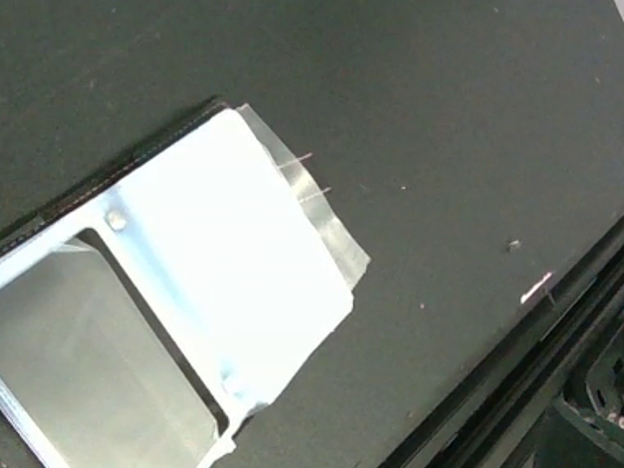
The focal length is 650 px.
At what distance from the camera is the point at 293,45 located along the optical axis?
304 mm

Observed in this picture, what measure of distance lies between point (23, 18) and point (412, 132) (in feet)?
0.683

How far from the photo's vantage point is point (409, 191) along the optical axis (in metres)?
0.338

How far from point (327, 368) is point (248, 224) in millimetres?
74

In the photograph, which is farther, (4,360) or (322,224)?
(322,224)

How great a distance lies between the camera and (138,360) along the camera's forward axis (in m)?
0.204

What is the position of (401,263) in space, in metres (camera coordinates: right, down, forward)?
(0.042, 0.014, 0.320)

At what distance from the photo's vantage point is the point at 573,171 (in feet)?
1.553

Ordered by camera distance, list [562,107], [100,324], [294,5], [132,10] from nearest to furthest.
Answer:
[100,324] → [132,10] → [294,5] → [562,107]

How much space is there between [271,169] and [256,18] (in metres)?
0.086

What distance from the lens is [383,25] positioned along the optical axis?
14.07 inches

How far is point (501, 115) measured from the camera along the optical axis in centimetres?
42.1

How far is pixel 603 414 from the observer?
0.395 meters

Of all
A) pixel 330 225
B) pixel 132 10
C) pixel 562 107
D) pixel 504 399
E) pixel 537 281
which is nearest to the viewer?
pixel 132 10

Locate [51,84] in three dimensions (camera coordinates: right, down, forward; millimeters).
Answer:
(-90, -52, 214)

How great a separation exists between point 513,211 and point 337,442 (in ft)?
0.659

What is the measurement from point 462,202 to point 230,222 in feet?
0.571

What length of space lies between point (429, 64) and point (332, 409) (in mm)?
211

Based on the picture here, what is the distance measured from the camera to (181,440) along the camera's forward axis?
0.208 metres

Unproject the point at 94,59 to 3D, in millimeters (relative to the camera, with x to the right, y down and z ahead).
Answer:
(-80, -64, 228)

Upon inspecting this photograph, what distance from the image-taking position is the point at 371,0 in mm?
356

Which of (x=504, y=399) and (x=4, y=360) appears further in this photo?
(x=504, y=399)

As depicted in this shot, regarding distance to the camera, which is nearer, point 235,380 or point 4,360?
point 4,360
